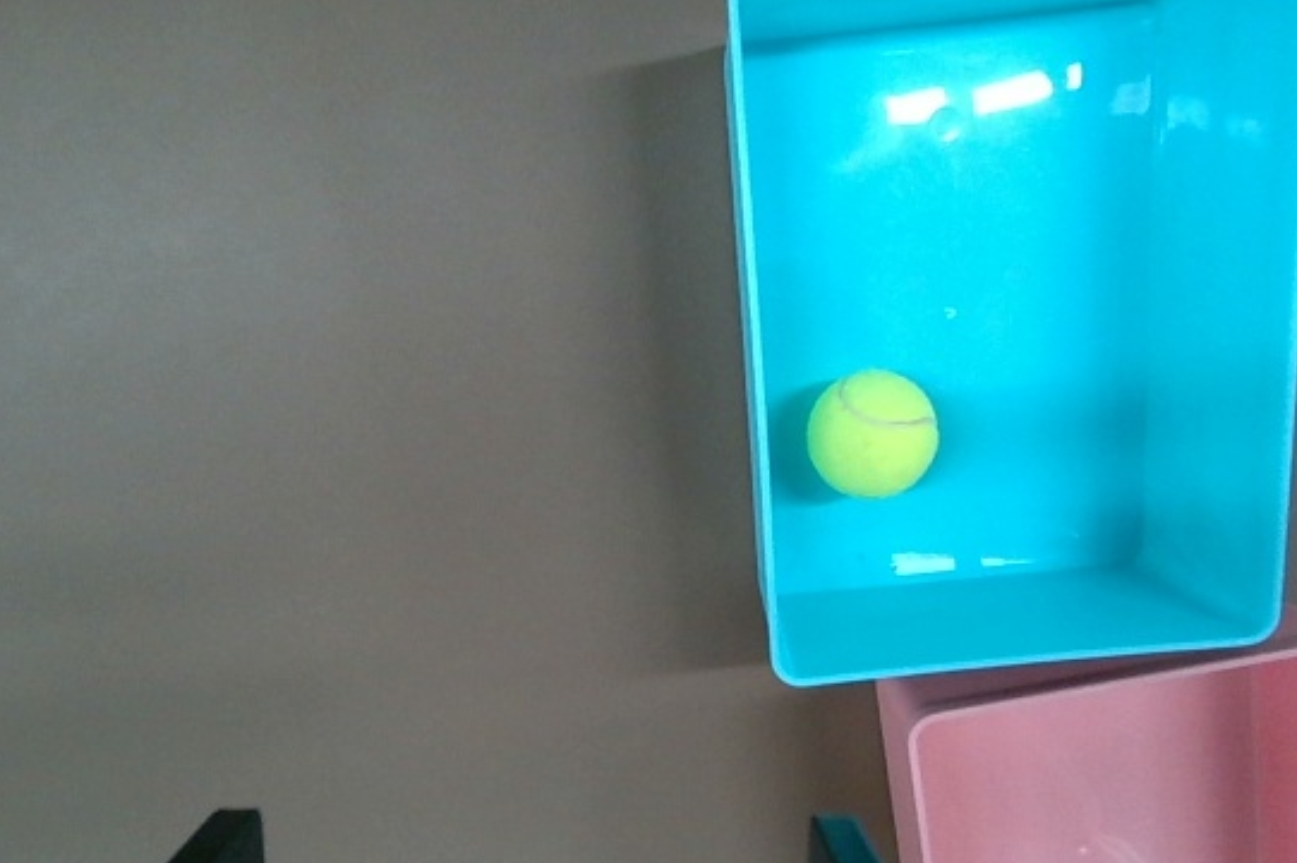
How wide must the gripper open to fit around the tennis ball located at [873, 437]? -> In reality, the tennis ball located at [873, 437] is 2.5 inches wide.
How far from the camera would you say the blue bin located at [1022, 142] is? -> The blue bin located at [1022, 142] sits 18.9 inches from the camera.
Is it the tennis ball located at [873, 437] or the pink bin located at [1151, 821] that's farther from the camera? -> Measured from the camera, the farther of the tennis ball located at [873, 437] and the pink bin located at [1151, 821] is the pink bin.
